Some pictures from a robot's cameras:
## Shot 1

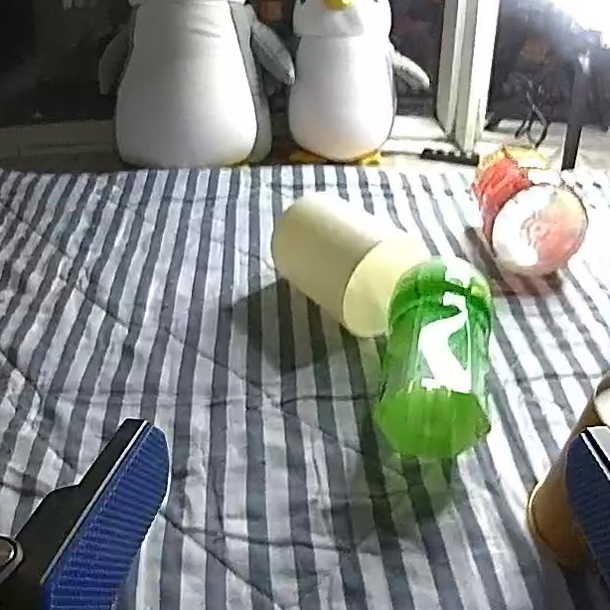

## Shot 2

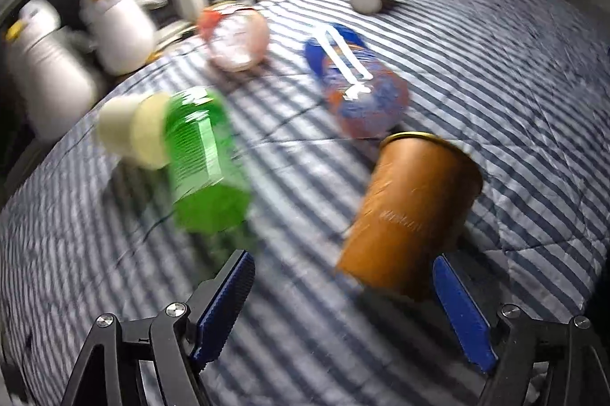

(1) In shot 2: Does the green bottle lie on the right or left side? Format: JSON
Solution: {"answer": "left"}
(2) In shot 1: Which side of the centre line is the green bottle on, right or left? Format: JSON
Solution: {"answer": "right"}
